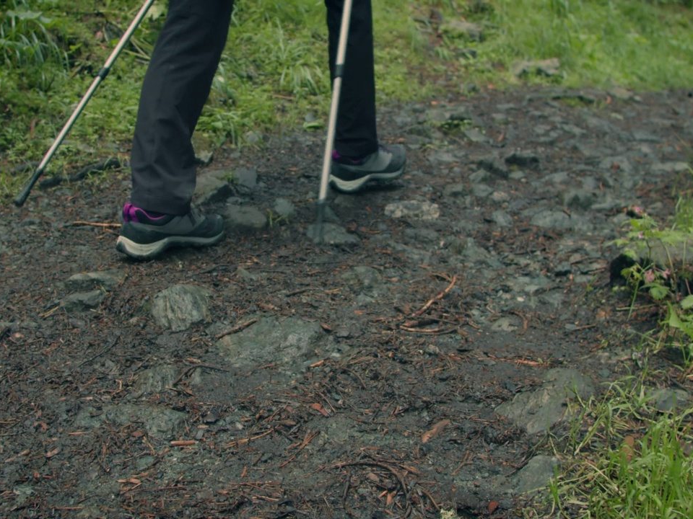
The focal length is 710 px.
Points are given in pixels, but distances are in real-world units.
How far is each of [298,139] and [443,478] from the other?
2.78 m

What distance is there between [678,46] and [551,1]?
1875 millimetres

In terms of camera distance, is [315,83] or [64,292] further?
[315,83]

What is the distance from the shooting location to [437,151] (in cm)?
459

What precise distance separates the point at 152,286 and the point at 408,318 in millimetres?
1047

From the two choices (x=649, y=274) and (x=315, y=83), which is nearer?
(x=649, y=274)

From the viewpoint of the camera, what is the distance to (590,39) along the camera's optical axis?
7224mm

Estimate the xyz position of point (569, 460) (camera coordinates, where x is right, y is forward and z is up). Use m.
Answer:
(0.66, 2.15, -0.60)

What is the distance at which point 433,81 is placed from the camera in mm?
5743

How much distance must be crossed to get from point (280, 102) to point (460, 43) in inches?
94.7

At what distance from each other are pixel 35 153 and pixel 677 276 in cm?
321

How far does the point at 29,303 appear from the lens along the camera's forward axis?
271 centimetres

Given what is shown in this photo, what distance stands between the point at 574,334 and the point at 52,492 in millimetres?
2027

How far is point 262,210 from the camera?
353 centimetres

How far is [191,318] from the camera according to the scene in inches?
106

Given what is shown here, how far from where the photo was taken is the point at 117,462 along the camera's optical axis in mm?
2052

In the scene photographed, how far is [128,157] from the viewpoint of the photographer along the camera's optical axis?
3903mm

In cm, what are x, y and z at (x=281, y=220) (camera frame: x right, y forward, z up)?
(-32, 345, 19)

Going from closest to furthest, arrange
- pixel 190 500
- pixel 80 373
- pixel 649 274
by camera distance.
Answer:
pixel 190 500 < pixel 80 373 < pixel 649 274

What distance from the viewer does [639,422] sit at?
2.36 metres

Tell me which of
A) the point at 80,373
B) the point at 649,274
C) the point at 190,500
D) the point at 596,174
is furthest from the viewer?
the point at 596,174

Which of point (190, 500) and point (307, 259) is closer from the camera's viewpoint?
point (190, 500)

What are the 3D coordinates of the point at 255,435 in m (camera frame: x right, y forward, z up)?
(-0.28, 2.18, -0.55)
